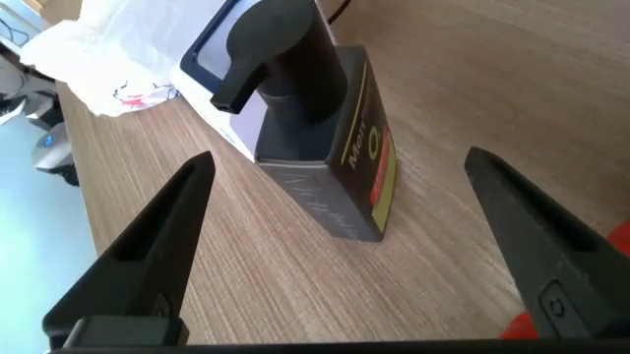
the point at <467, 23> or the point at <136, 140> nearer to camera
point at <467, 23>
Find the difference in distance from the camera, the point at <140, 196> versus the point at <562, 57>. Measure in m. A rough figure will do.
0.08
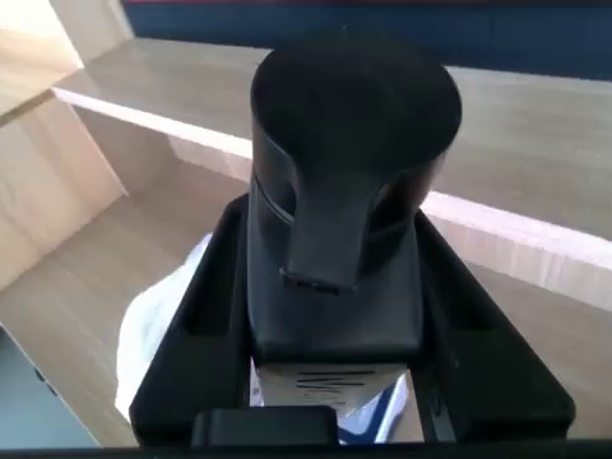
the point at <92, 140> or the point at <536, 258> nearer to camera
point at <536, 258>
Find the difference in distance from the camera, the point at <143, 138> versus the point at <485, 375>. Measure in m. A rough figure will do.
0.78
